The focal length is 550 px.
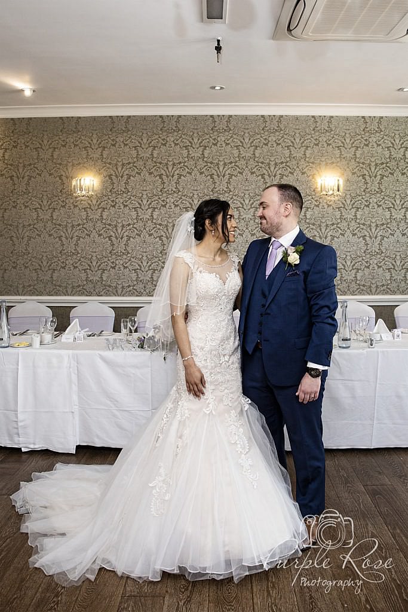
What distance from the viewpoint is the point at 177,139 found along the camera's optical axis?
6.14 metres

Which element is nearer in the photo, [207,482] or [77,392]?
[207,482]

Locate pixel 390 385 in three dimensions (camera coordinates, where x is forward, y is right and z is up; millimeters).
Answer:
(3688, 1258, -532)

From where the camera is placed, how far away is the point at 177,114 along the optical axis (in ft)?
20.0

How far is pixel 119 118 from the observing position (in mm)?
6152

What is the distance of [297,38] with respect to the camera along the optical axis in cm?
388

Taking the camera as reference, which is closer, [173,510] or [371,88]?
[173,510]

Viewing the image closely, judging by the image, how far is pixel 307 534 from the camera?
2.59m

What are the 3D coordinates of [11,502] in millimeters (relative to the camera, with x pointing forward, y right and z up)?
(3082, -1085, -1107)

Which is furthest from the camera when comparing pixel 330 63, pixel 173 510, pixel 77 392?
pixel 330 63

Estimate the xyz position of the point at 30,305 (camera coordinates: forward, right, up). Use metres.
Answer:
(5.23, -1.66, 0.01)

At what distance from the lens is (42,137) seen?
6.26 m

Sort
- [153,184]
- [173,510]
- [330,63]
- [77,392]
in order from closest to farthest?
[173,510]
[77,392]
[330,63]
[153,184]

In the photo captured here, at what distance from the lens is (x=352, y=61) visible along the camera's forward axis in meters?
4.59

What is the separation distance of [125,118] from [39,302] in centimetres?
231

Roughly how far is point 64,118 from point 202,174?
1.69 m

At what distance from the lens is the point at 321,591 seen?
7.62 ft

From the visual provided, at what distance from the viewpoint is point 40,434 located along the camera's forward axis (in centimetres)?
379

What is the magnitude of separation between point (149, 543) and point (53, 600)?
0.44 m

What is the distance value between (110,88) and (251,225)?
6.82 ft

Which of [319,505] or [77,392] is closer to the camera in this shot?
[319,505]

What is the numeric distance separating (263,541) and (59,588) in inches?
35.3

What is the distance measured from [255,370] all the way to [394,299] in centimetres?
399
